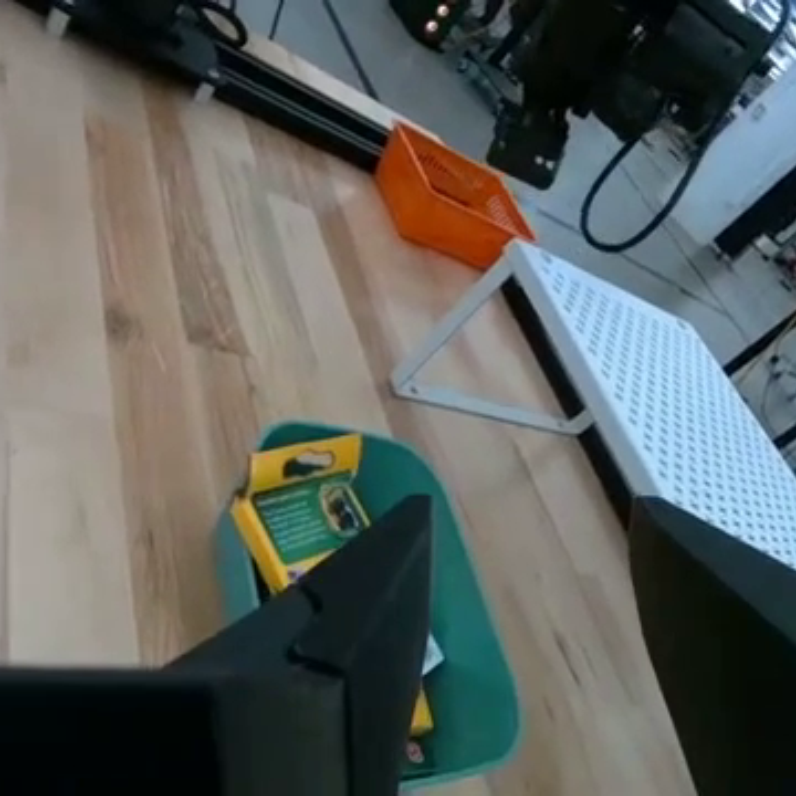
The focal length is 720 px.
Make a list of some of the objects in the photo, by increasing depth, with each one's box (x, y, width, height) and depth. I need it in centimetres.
1. green plastic bin: [214, 422, 306, 365]; 31.5 cm
2. white perforated metal stand: [391, 256, 202, 180]; 50.4 cm
3. orange plastic basket: [376, 124, 159, 146]; 63.6 cm

